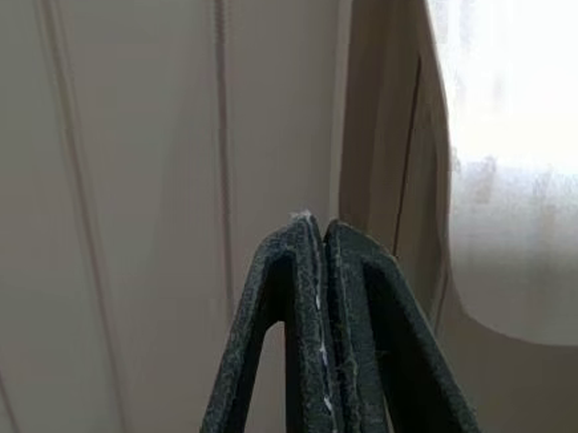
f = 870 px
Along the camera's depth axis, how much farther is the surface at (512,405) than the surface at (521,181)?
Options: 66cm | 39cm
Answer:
66cm
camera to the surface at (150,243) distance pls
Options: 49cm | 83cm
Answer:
83cm
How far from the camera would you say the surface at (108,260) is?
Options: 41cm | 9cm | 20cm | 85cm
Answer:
85cm
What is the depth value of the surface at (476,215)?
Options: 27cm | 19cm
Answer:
27cm
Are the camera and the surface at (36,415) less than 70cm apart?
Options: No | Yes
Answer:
No
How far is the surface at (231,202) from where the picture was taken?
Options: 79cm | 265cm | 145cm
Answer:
79cm
